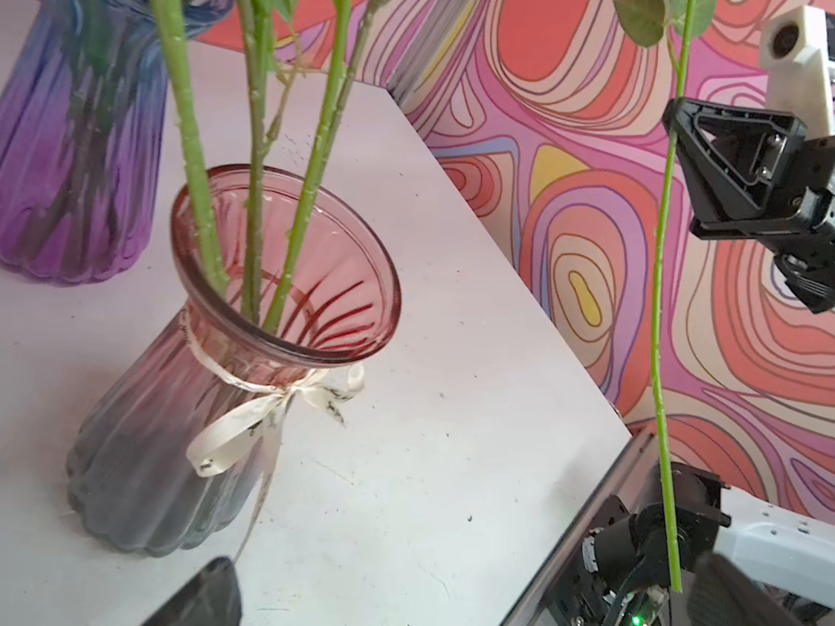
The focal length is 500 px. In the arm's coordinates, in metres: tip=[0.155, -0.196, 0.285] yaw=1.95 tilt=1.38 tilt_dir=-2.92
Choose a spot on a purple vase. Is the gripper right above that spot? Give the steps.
Purple vase: pixel (57, 197)
Where the gripper would land: below the picture
Gap right in the picture ~ -0.160 m
Gap up in the picture ~ 0.240 m
Picture right, in the arm's axes = (cos(yaw), sin(yaw)) = (cos(1.95), sin(1.95)) = (-0.370, 0.929)
Picture up, in the arm's axes = (-sin(yaw), cos(yaw)) = (-0.929, -0.370)
Move = gap right * picture right + gap up * picture up = -0.160 * (-0.370, 0.929) + 0.240 * (-0.929, -0.370) = (-0.164, -0.237) m
New position = tip + move = (0.155, -0.196) + (-0.164, -0.237) = (-0.009, -0.433) m
Length of the move = sqrt((-0.164)**2 + (-0.237)**2) = 0.288 m
Lined up (within 0.02 m)? 0.288 >= 0.02, so no
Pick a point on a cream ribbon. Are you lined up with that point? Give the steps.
Cream ribbon: pixel (221, 445)
Where the gripper would land: below the picture
Gap right in the picture ~ -0.028 m
Gap up in the picture ~ 0.090 m
Picture right, in the arm's axes = (cos(yaw), sin(yaw)) = (cos(1.95), sin(1.95)) = (-0.370, 0.929)
Picture up, in the arm's axes = (-sin(yaw), cos(yaw)) = (-0.929, -0.370)
Move = gap right * picture right + gap up * picture up = -0.028 * (-0.370, 0.929) + 0.090 * (-0.929, -0.370) = (-0.073, -0.059) m
New position = tip + move = (0.155, -0.196) + (-0.073, -0.059) = (0.082, -0.255) m
Length of the move = sqrt((-0.073)**2 + (-0.059)**2) = 0.094 m
Lined up (within 0.02 m)? 0.094 >= 0.02, so no
